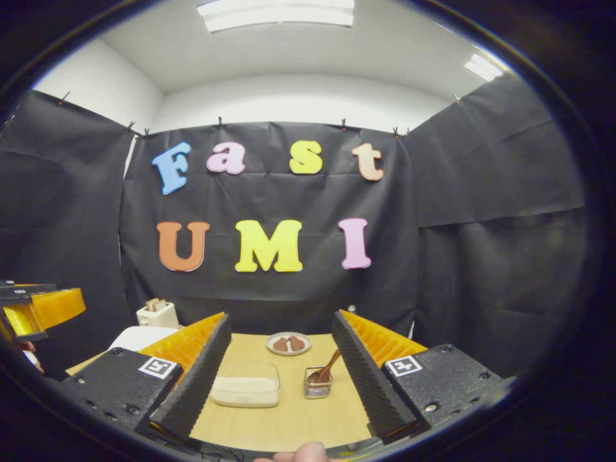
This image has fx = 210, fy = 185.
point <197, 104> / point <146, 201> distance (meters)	1.247
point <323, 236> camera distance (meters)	1.117
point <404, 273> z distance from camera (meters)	1.138
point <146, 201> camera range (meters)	0.896
